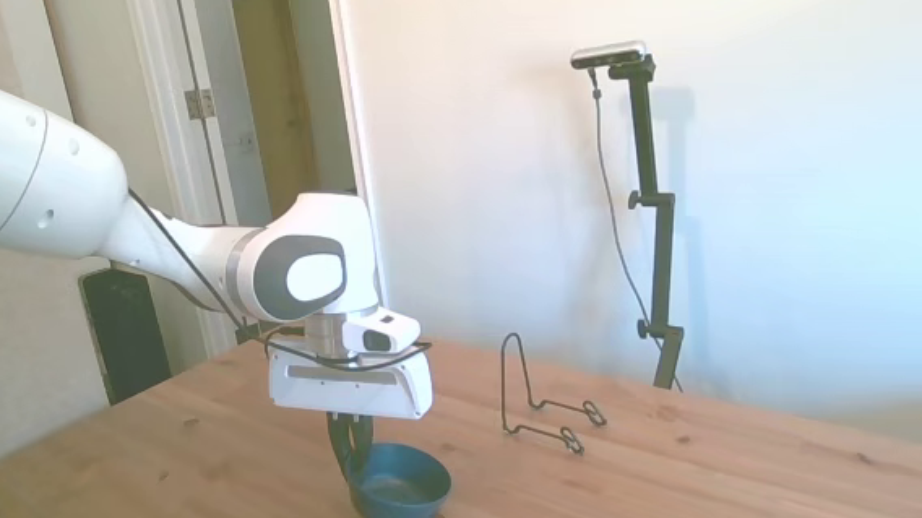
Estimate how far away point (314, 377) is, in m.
0.74
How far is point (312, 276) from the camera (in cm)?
63.2
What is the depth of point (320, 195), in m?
0.68
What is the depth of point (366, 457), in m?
0.76
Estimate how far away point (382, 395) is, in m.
0.71
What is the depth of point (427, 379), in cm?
71.1
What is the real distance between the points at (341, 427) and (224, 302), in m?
0.21
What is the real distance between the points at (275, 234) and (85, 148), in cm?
19.9
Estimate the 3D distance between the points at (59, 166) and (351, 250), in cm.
30.6
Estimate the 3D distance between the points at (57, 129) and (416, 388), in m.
0.42
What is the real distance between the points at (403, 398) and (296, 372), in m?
0.14
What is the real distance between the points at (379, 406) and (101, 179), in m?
0.38
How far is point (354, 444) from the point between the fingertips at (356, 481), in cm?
5.5
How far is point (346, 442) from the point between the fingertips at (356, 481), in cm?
5.5
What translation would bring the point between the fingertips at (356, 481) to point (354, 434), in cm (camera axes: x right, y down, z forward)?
0.0, -6.3, -2.2
